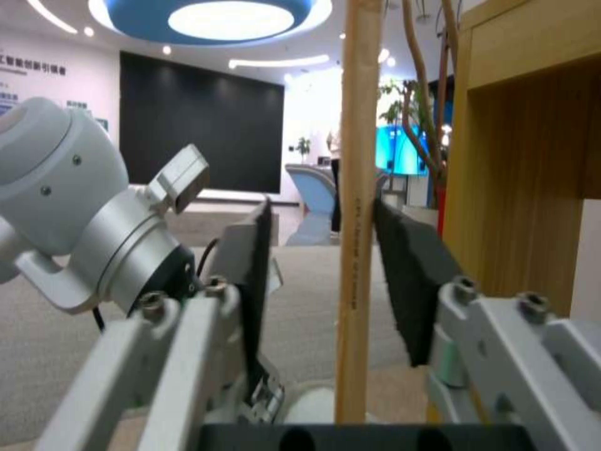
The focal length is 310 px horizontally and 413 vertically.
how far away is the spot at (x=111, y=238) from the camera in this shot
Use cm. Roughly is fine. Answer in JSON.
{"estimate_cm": 23}
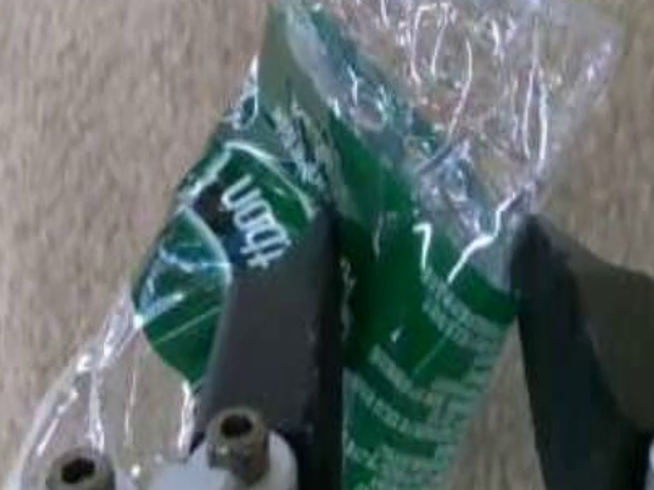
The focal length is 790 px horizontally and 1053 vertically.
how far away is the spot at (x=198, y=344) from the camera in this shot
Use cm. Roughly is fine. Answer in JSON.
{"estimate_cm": 14}
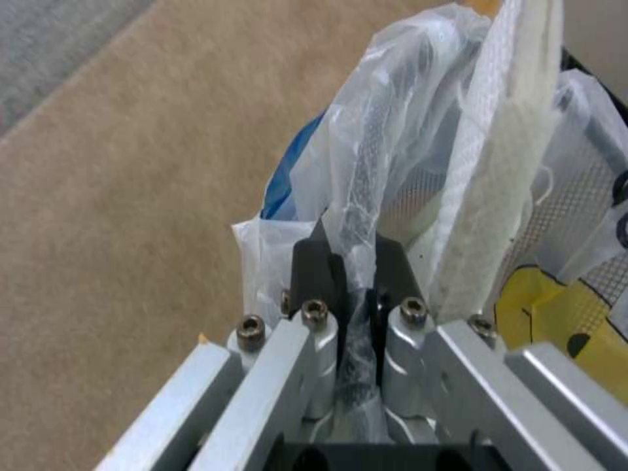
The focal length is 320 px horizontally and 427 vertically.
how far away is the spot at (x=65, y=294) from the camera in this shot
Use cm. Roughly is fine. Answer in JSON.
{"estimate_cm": 40}
